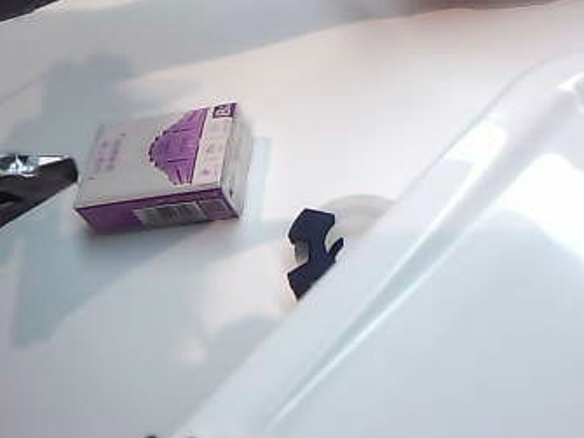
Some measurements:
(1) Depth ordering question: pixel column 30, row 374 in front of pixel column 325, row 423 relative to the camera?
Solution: no
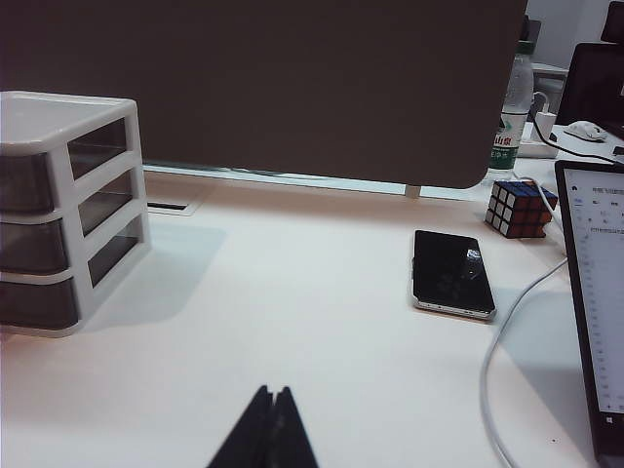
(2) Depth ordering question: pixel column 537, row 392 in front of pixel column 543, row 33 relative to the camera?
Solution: yes
